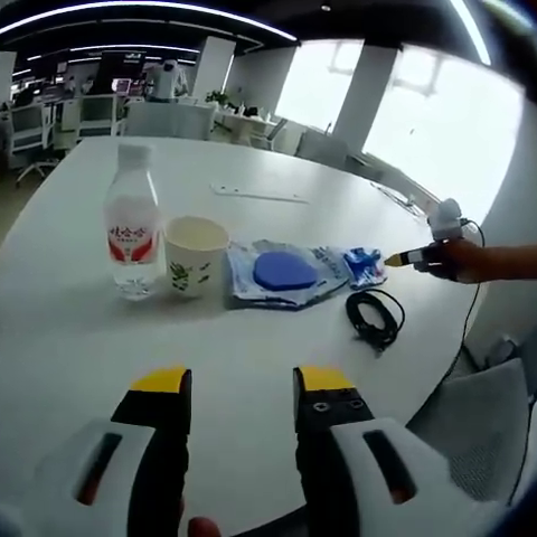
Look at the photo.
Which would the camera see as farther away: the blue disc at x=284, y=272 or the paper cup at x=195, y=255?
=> blue disc
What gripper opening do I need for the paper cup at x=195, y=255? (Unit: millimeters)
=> 62
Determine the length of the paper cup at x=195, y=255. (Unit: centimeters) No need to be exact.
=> 9
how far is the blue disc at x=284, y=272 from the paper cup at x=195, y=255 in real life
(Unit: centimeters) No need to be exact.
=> 16
